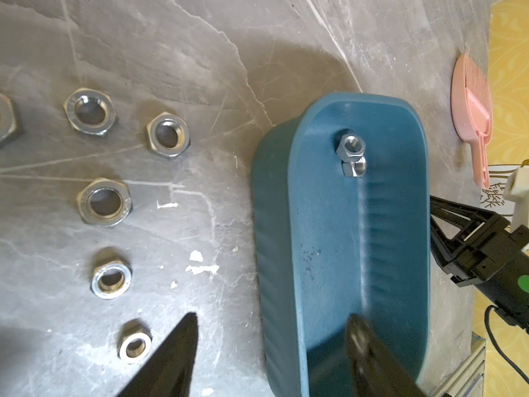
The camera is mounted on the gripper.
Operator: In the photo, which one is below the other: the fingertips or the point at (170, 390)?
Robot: The point at (170, 390)
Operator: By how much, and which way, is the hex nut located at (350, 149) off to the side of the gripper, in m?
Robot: Right 0.082 m
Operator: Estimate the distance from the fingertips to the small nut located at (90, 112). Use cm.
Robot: Around 13.7 cm
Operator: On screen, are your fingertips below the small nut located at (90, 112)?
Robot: Yes
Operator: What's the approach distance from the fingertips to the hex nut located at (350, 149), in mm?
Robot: Around 169 mm
